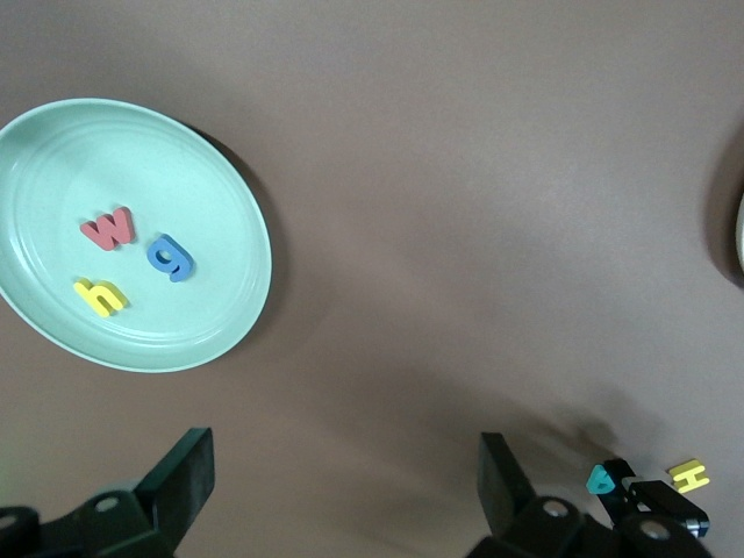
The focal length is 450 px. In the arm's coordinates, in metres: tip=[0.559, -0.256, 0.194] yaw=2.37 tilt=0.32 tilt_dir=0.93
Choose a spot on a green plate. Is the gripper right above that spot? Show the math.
Green plate: at (70, 152)
Spot straight below the gripper: (349, 263)
Offset right in the picture ≈ -0.183 m
Offset up in the picture ≈ 0.090 m
Picture right, in the arm's axes = (cos(yaw), sin(yaw)) = (cos(2.37), sin(2.37)) = (-0.717, 0.697)
Picture up, in the arm's axes = (-sin(yaw), cos(yaw)) = (-0.697, -0.717)
Move = offset right × picture right + offset up × picture up = -0.183 × (-0.717, 0.697) + 0.090 × (-0.697, -0.717) = (0.068, -0.192) m
Target = tip + move = (0.559, -0.256) + (0.068, -0.192) = (0.627, -0.448) m
Distance to move = √(0.068² + (-0.192)²) = 0.204 m
Lined up (within 0.02 m)? 0.204 ≥ 0.02, so no
